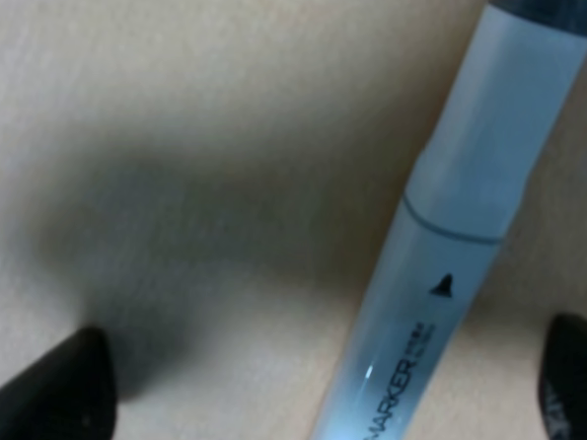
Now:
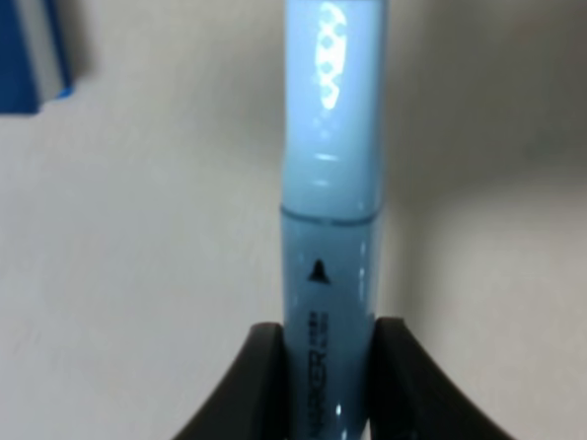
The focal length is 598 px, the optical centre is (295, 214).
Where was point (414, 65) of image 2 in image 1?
[392, 59]
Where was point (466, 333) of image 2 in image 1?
[467, 431]
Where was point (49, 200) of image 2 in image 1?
out of view
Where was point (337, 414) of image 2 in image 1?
moved
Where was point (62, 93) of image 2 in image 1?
out of view
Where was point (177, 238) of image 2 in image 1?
[27, 331]
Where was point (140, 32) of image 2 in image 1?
out of view
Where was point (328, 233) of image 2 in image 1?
moved
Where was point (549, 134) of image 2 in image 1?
out of view
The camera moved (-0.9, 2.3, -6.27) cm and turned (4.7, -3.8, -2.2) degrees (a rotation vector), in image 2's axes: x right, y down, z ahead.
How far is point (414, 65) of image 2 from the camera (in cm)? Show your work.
Match in image 1: (392, 59)
Lens distortion: small
Corrected for the turn = (392, 59) rotated by (-4.7, 3.8, 2.2) degrees = (436, 113)
Shift in y = 113 - 65 = 48 px
Pixels from centre = 113 - 214 = -101 px
Depth = (focal length × move down - pixels from centre × move ahead) / shift = (598 × 2.3 - (-101) × (-6.27)) / 48 = (1375.4 - 633.27) / 48 = 742.13 / 48 = 15.5 cm
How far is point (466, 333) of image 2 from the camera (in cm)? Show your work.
Match in image 1: (467, 431)
Lens distortion: small
Corrected for the turn = (467, 431) rotated by (-4.7, 3.8, 2.2) degrees = (508, 502)
Shift in y = 502 - 333 = 169 px
Pixels from centre = 502 - 214 = 288 px
Depth = (focal length × move down - pixels from centre × move ahead) / shift = (598 × 2.3 - 288 × (-6.27)) / 169 = (1375.4 - (-1805.76)) / 169 = 3181.16 / 169 = 18.8 cm
